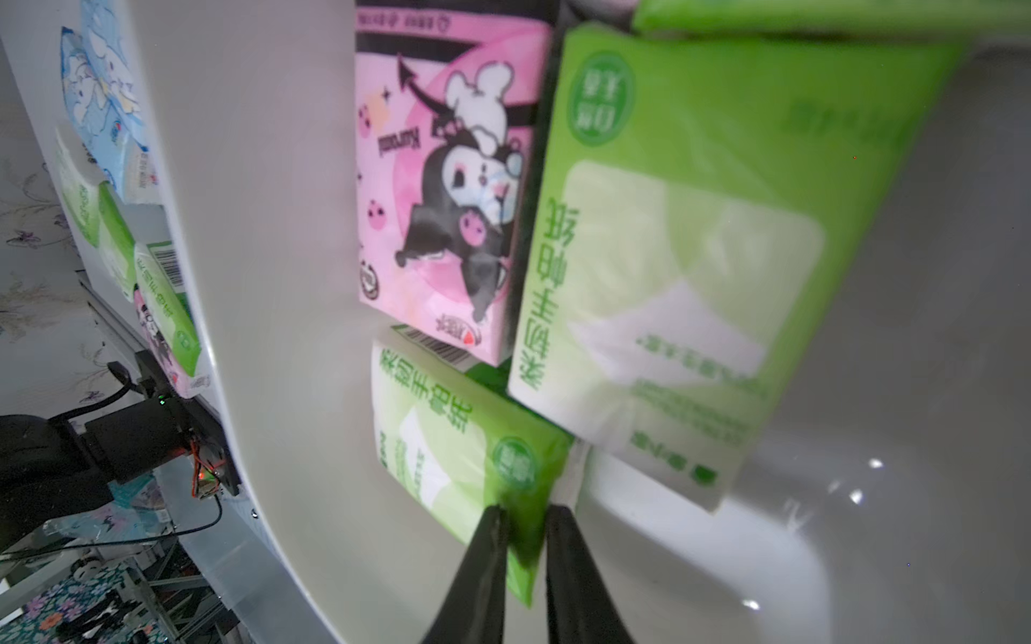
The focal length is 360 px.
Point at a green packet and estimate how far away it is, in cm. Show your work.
Location: (728, 151)
Edges: (551, 129), (840, 281)
Size in the image = √((840 - 551)² + (281 - 129)²) = 327 px
Actual size ≈ 5.0 cm
Distance = focal length · actual size / size in the image = 360 · 5.0 / 327 = 5.5 cm
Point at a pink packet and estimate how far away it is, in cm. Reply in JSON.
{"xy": [449, 61], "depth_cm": 7.0}
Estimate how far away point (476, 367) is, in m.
0.101
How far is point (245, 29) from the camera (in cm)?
7.1
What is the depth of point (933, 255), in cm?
6.5
